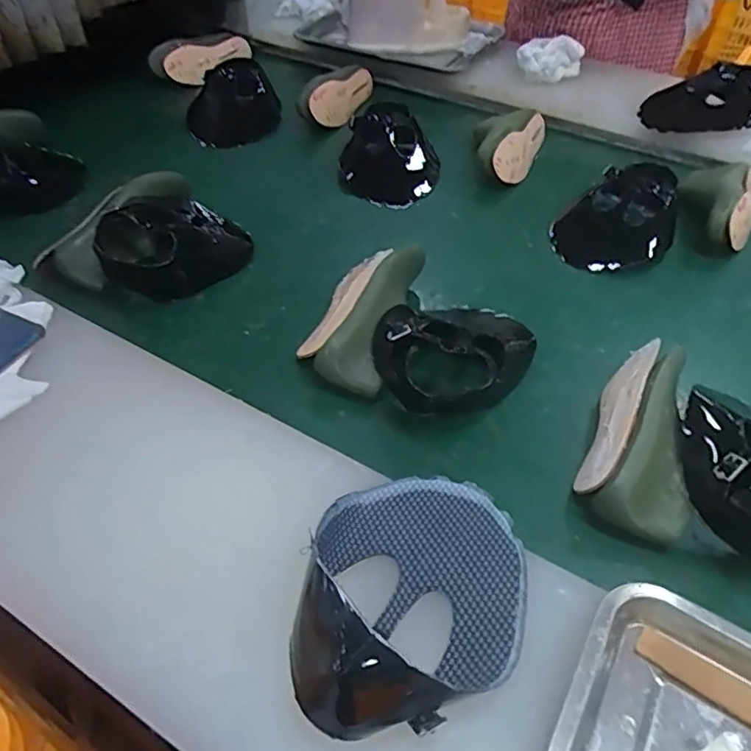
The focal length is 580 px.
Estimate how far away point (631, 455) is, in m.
0.530
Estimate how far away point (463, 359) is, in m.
0.601
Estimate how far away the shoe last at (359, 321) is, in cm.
67.7
